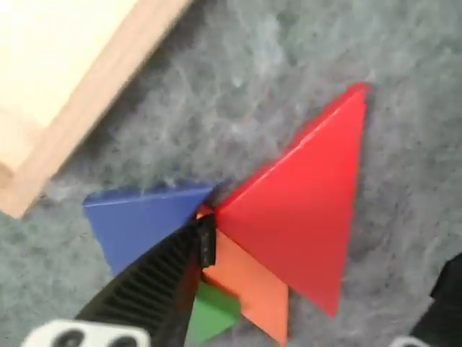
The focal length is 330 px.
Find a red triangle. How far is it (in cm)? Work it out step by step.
Position in the image: (289, 216)
Edges: (246, 182), (353, 200)
Size in the image = sqrt((353 - 246)^2 + (200 - 182)^2) = 109 px
Physical size ≈ 3.6 cm
Depth = focal length * physical size / size in the image = 330 * 3.6 / 109 = 10.9 cm
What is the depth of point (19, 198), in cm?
11.7
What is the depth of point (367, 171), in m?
0.113
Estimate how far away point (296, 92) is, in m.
0.102
